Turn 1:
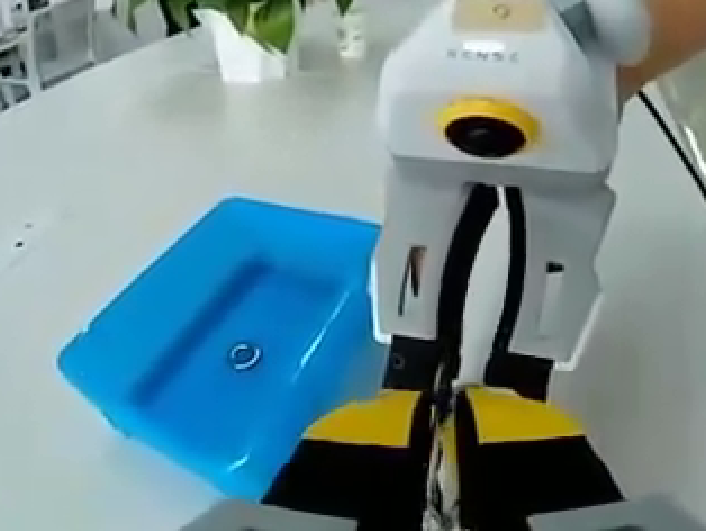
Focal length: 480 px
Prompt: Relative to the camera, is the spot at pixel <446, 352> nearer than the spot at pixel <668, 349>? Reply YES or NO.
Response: YES

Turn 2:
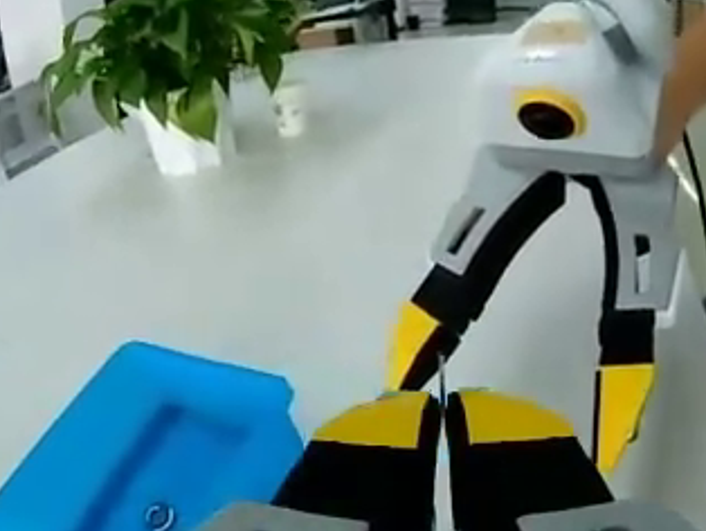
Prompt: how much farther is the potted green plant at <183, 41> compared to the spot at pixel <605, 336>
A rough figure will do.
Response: approx. 12 inches

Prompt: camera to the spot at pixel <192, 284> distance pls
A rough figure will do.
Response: approx. 17 inches

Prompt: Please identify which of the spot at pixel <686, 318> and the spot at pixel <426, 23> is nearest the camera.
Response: the spot at pixel <686, 318>

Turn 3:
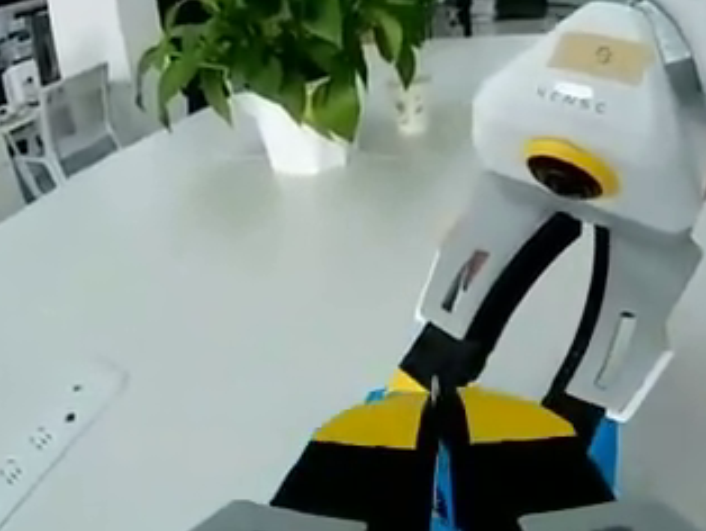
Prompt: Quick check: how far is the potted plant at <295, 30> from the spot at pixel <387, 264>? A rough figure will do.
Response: approx. 11 inches

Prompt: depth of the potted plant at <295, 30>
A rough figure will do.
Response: approx. 19 inches

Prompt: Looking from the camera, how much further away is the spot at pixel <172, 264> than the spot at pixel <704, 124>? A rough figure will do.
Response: approx. 16 inches

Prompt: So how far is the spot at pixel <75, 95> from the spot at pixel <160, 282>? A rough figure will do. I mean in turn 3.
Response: approx. 84 inches

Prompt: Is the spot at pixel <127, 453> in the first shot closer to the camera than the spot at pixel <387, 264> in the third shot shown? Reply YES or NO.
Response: YES

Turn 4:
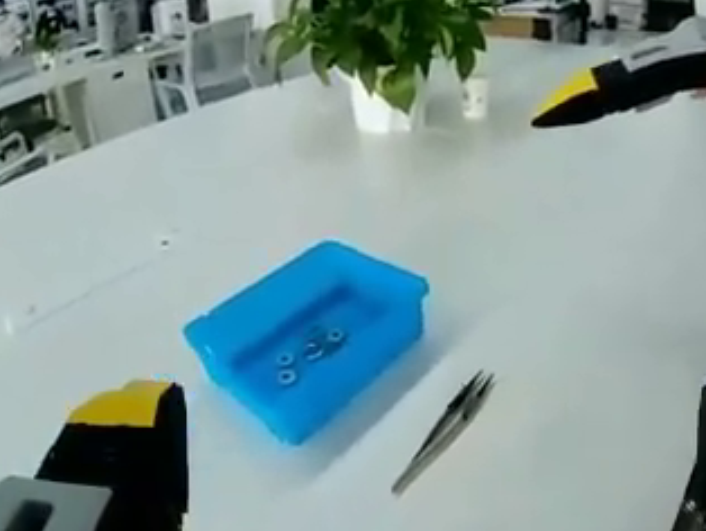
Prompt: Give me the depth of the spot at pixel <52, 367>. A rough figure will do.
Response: approx. 16 inches

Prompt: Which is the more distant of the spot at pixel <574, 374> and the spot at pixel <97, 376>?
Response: the spot at pixel <97, 376>

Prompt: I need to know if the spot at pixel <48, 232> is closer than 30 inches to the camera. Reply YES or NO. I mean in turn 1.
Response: YES

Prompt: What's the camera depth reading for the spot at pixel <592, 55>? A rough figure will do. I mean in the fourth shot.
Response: approx. 54 inches

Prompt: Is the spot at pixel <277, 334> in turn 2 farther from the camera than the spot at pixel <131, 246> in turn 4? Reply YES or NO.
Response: NO

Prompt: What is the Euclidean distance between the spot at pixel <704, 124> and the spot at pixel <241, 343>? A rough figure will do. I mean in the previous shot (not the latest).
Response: approx. 14 inches

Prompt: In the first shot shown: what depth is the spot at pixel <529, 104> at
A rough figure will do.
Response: approx. 4 inches

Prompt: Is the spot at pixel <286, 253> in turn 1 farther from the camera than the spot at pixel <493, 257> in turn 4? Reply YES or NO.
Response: NO

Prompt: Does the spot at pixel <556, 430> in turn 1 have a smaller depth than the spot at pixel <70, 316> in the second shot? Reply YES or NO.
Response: YES

